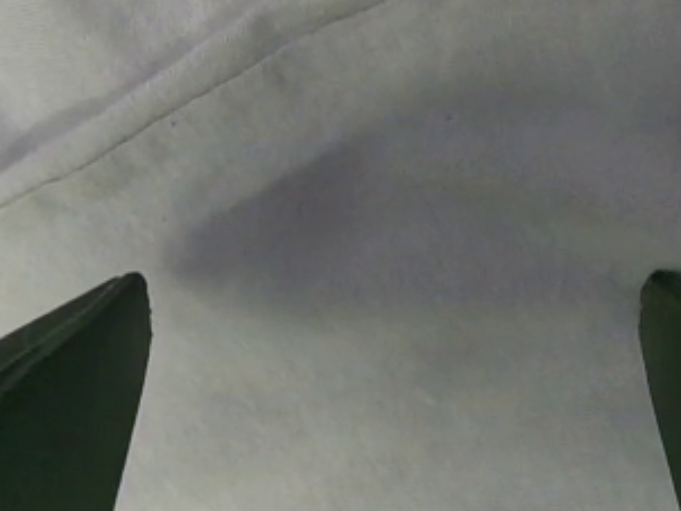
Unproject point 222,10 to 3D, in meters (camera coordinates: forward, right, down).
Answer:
(0.145, -0.019, -0.040)

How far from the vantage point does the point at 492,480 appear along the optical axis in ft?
0.58

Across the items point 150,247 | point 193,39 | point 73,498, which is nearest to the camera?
point 73,498

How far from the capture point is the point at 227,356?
0.18 metres

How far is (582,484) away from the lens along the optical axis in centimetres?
17.1

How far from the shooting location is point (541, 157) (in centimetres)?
13.8

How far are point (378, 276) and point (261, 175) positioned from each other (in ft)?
0.09

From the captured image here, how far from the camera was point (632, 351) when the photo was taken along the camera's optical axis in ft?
0.51

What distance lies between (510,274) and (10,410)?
0.274 ft

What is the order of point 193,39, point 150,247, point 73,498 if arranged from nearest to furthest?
point 73,498 → point 193,39 → point 150,247

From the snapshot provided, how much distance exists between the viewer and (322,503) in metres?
0.19

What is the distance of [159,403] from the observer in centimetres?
18.9

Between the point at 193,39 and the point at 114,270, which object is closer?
the point at 193,39

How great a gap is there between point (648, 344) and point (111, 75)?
0.10m

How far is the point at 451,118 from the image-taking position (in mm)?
140

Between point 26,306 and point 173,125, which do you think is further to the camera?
point 26,306

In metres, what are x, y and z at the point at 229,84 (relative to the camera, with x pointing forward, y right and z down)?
(0.150, -0.019, -0.029)

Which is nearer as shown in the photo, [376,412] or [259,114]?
[259,114]

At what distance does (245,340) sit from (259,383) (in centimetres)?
1.0

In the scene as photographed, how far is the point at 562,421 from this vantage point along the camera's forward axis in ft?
0.54

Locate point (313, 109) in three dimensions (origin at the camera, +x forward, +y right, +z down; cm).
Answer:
(14.8, -0.4, -2.4)
